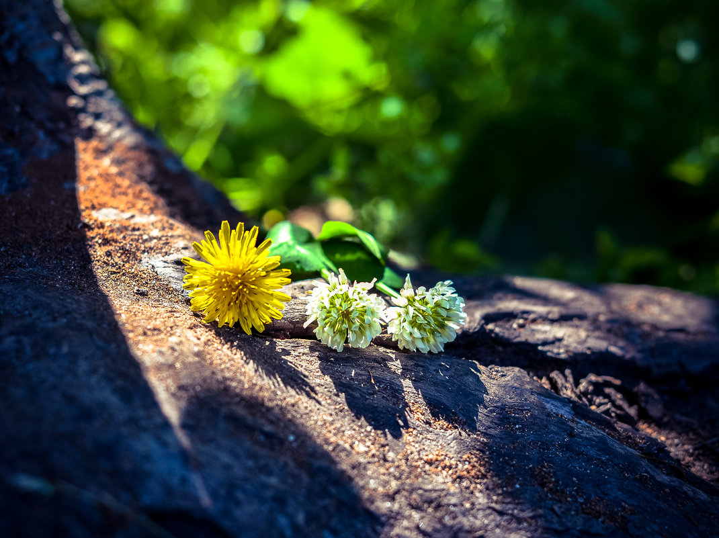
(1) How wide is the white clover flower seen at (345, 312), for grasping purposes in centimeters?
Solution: Approximately 2.3 cm
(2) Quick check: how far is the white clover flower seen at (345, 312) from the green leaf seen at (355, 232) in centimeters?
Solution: Approximately 3.9 cm
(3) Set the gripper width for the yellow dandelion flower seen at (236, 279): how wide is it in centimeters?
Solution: Approximately 3.1 cm
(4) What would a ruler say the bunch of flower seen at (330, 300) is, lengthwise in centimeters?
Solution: Approximately 8.3 cm
